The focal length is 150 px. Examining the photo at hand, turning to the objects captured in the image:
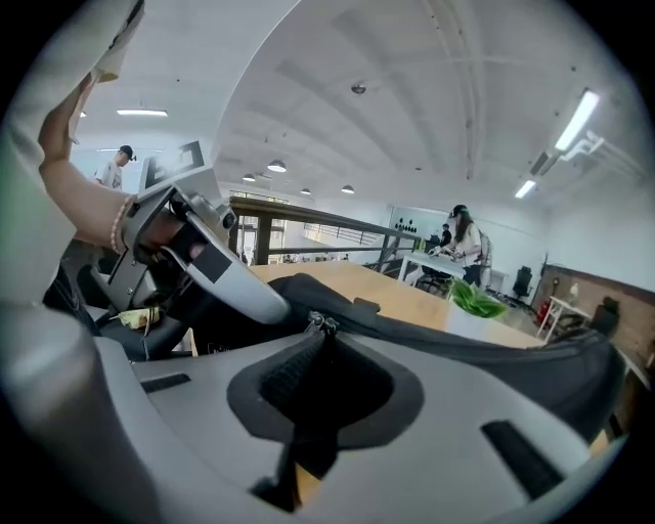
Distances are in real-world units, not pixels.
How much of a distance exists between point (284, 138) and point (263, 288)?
5519 mm

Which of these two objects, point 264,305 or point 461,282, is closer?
point 264,305

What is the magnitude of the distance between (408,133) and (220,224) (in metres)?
4.778

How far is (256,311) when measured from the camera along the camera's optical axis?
0.327ft

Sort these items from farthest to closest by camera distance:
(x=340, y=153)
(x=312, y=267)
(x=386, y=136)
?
(x=340, y=153) > (x=386, y=136) > (x=312, y=267)

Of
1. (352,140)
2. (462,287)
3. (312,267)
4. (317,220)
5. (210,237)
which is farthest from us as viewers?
(352,140)

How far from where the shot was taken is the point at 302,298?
121 millimetres

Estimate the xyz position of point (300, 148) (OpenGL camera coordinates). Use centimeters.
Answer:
(-96.0, 372.3, -455.0)

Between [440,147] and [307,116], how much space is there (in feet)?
11.777

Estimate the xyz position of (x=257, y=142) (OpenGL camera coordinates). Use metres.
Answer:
(-2.270, 3.702, -3.990)

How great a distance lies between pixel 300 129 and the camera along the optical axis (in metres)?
3.616

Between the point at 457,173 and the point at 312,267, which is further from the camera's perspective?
the point at 457,173

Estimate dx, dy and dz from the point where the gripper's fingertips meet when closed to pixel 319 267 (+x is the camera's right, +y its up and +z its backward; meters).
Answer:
(-0.035, 0.013, -0.611)

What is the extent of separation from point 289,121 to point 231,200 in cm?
439.4

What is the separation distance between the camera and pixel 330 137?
3954mm

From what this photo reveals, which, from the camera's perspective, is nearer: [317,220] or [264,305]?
[264,305]

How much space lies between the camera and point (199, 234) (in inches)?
3.79

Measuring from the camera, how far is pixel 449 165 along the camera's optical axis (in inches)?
144.56

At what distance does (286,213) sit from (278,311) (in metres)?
0.700

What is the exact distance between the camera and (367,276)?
0.714m

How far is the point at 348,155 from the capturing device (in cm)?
480.3

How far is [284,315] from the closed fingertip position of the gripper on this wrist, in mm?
28

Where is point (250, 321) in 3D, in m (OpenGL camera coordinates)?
(-0.061, -0.049, -0.108)

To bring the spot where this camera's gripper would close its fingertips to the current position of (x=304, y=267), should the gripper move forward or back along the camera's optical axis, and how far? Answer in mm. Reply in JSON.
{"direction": "forward", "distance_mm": 573}

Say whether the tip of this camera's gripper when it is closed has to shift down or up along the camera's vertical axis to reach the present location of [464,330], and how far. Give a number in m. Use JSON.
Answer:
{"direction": "down", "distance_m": 0.110}

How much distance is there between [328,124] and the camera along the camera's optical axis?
133.02 inches

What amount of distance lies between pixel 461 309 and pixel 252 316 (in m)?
0.405
